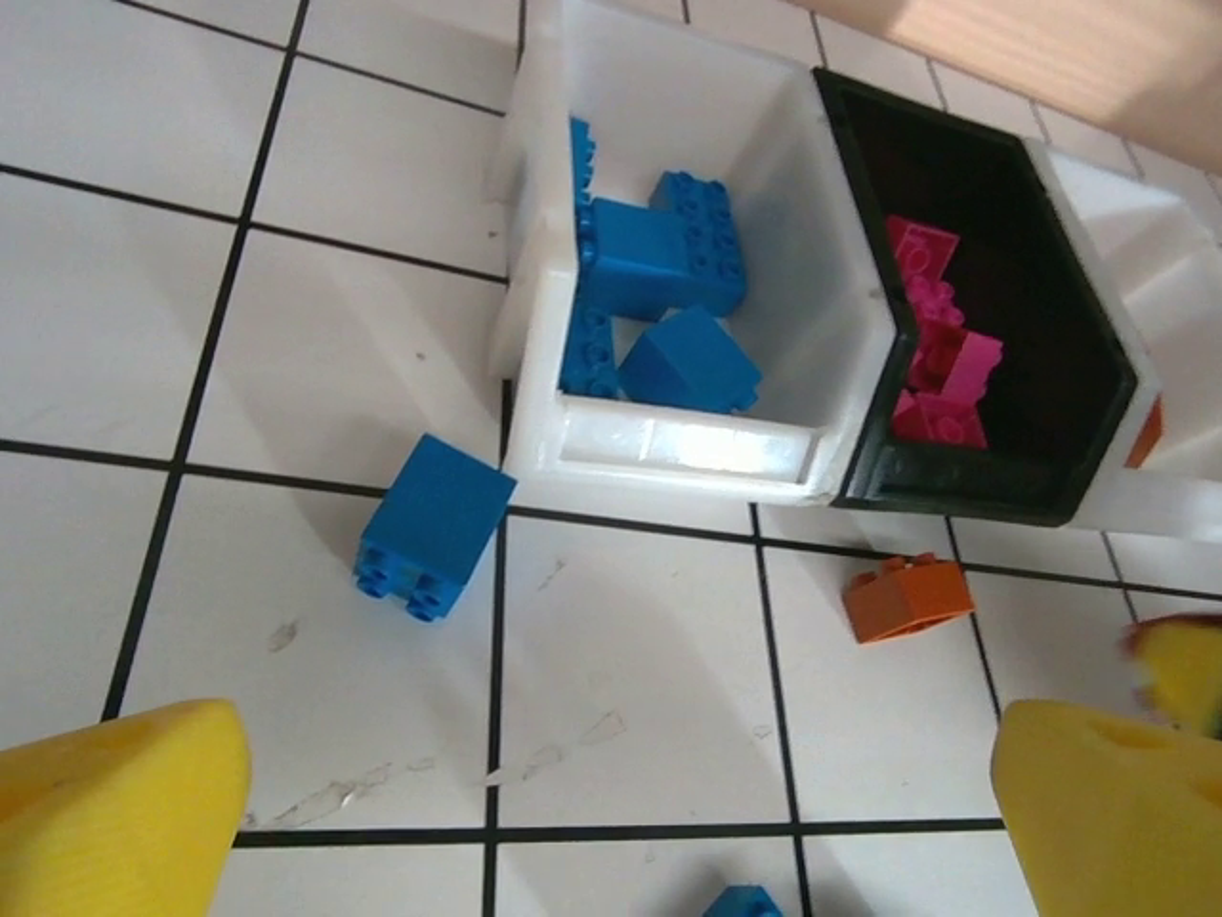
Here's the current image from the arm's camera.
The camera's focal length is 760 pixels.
<question>Give me the width of the blue brick, please. Use cm.</question>
<answer>3.1</answer>
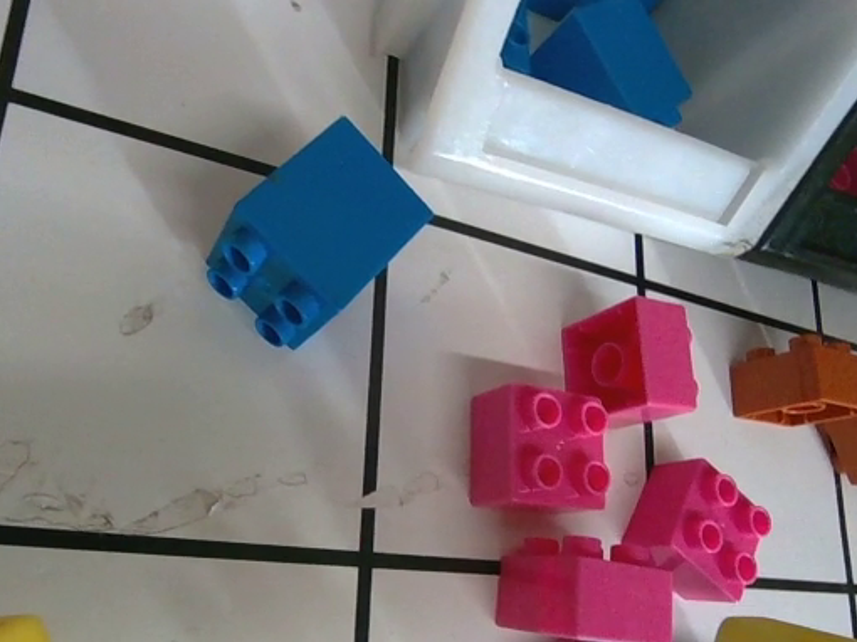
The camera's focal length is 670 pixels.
<question>Give me the width of the lone blue lego, please. Use cm.</question>
<answer>3.1</answer>
